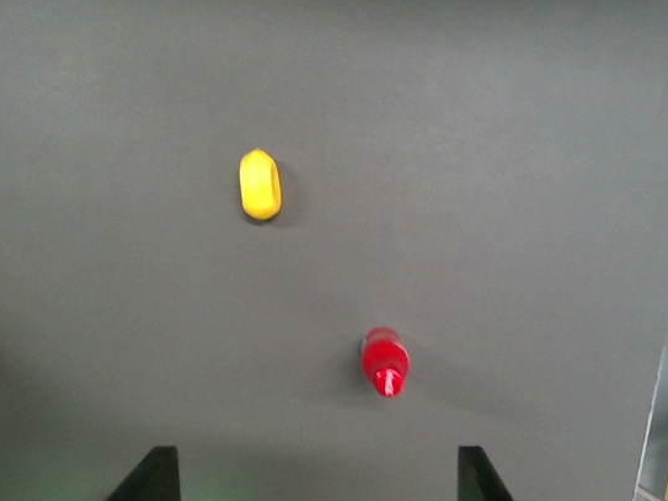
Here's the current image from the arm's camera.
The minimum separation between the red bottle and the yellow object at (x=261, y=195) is 18.0 centimetres.
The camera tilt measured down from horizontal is 88 deg.
